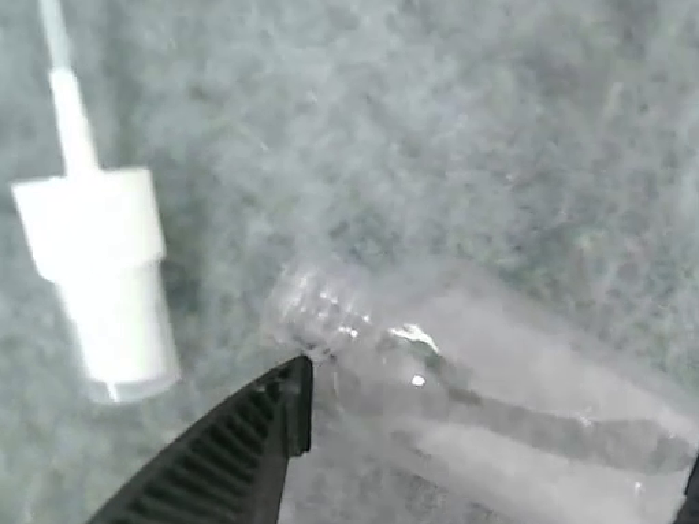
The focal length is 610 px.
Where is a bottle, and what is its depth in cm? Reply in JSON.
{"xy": [463, 382], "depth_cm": 14.7}
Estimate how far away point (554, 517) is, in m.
0.158
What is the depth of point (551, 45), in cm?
14.3
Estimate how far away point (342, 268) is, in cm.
13.9
